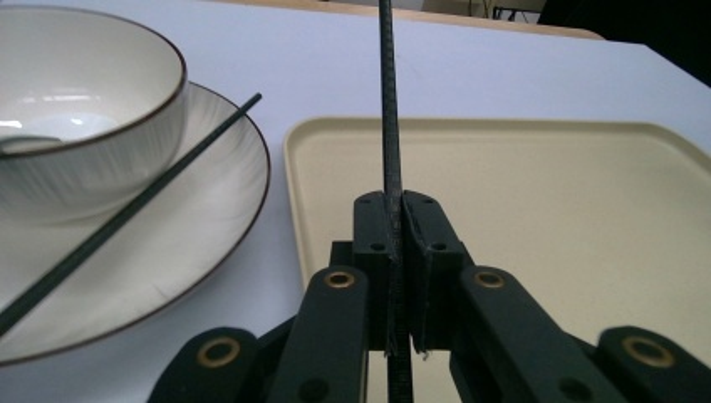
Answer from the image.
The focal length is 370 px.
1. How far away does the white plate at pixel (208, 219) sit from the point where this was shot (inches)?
7
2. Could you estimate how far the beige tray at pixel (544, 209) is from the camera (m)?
0.25
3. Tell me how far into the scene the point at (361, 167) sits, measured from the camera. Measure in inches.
10
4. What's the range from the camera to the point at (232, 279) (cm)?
18
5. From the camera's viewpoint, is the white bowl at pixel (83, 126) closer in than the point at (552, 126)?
yes
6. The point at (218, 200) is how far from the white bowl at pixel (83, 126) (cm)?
8
